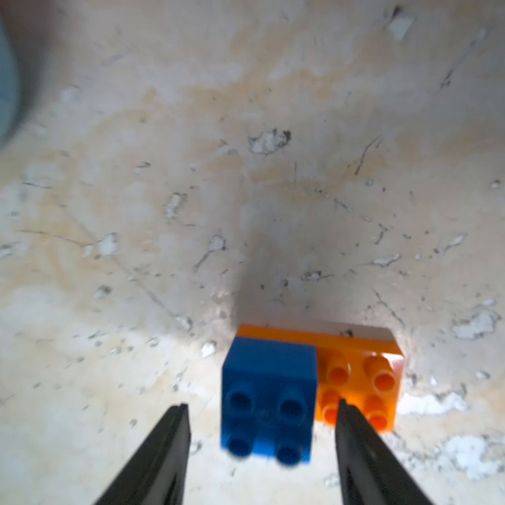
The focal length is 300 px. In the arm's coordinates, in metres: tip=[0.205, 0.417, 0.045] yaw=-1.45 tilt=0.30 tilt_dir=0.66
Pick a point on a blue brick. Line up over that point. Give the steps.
Blue brick: at (268, 403)
Going straight down, the gripper lands at: (251, 424)
Error right in the image ≈ 0.005 m
Error up in the image ≈ 0.007 m
Image right, in the arm's axes = (cos(yaw), sin(yaw)) = (cos(-1.45), sin(-1.45)) = (0.121, -0.993)
Image up, in the arm's axes = (-sin(yaw), cos(yaw)) = (0.993, 0.121)
Move = error right × image right + error up × image up = 0.005 × (0.121, -0.993) + 0.007 × (0.993, 0.121) = (0.008, -0.004) m
Target = tip + move = (0.205, 0.417) + (0.008, -0.004) = (0.213, 0.413) m
Distance to move = √(0.008² + (-0.004)²) = 0.009 m
Already lined up (within 0.02 m)? 0.009 < 0.02, so yes
